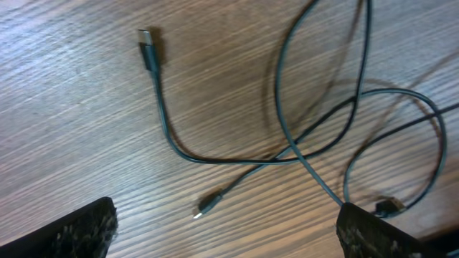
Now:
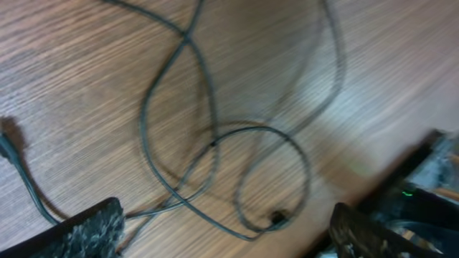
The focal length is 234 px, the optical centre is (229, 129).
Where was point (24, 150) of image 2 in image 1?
[162, 66]
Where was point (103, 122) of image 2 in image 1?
[239, 50]
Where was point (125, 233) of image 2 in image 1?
[230, 175]
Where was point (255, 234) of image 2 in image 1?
hidden
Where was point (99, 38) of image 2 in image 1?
out of view
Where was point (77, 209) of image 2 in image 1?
[193, 140]
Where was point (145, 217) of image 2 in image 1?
[252, 165]
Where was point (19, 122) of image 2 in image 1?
[164, 35]
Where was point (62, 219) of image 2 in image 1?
[178, 146]
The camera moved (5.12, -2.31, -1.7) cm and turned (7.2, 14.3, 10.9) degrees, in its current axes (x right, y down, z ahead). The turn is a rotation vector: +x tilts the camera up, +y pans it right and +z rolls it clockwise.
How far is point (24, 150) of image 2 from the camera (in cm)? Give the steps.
Match in image 1: (162, 66)
Lens distortion: small
Corrected for the turn = (162, 66) rotated by (-7.2, -14.3, -10.9) degrees = (86, 112)
Shift in x = 86 − 24 = 62 px
Pixels from centre = 86 − 229 = -143 px
Depth = (focal length × move right − pixels from centre × move ahead) ÷ shift = (234 × 5.12 − (-143) × (-1.7)) ÷ 62 = (1198.08 − 243.1) ÷ 62 = 954.98 ÷ 62 = 15.4 cm
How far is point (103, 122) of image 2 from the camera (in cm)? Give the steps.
Match in image 1: (239, 50)
Lens distortion: small
Corrected for the turn = (239, 50) rotated by (-7.2, -14.3, -10.9) degrees = (168, 85)
Shift in x = 168 − 103 = 65 px
Pixels from centre = 168 − 229 = -61 px
Depth = (focal length × move right − pixels from centre × move ahead) ÷ shift = (234 × 5.12 − (-61) × (-1.7)) ÷ 65 = (1198.08 − 103.7) ÷ 65 = 1094.38 ÷ 65 = 16.8 cm
